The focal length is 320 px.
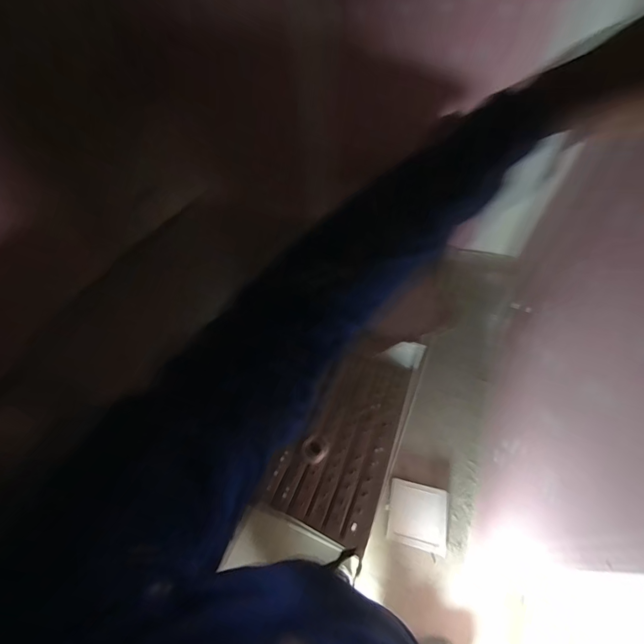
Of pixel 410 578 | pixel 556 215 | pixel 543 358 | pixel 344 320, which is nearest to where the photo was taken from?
pixel 344 320

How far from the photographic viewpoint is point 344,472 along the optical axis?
3.585ft

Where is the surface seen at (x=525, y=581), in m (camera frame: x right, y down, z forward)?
(0.694, 0.886, 1.083)

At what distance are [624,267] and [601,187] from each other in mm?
527

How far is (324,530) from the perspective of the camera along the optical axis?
98.7cm

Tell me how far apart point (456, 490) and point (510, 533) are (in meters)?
0.226

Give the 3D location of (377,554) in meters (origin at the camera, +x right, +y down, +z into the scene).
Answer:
(0.215, 0.894, 1.219)

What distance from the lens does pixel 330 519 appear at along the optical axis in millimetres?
1005

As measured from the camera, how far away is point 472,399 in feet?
4.982

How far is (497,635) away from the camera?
1048 mm

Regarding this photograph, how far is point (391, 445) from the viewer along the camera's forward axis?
1.141 meters

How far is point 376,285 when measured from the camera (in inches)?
11.25

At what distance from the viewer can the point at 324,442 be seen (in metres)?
1.144

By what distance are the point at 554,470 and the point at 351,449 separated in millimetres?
596

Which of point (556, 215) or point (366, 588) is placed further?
point (556, 215)

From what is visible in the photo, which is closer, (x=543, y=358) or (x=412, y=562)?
(x=543, y=358)

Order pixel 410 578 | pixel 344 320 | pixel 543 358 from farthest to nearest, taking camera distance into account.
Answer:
1. pixel 410 578
2. pixel 543 358
3. pixel 344 320

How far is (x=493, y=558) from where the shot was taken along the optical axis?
3.771 feet

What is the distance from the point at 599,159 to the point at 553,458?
1.049 meters

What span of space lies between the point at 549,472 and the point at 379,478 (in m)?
0.491

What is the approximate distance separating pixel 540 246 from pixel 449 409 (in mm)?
865

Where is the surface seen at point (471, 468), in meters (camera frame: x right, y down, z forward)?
(0.641, 0.631, 1.364)

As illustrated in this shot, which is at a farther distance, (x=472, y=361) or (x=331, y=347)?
(x=472, y=361)
